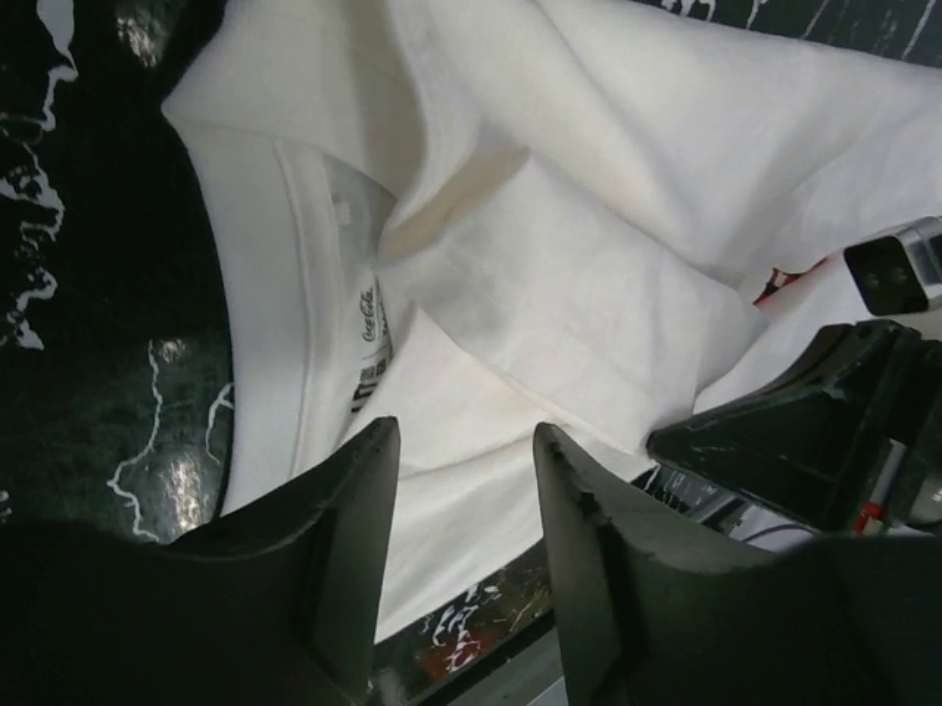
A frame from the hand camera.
In the approach direction, what's the distance between the fingertips and the white cloth at [589, 221]? (in mm)
Ignoring sideways offset, the white cloth at [589, 221] is ahead of the fingertips along the gripper's axis by 74 mm.
How far does the neck label at [374, 316] sit to either side of the jaws? (in mm)
The horizontal offset in the image from the tool tip to the neck label at [374, 316] is 28 mm to the left.
Am I to the right of the white cloth at [589, 221], meaning I should slide left? Return a boolean.
False
depth from camera for the neck label at [374, 316]
(in mm)
Along the camera's viewing axis, the neck label at [374, 316] is 170 mm out.
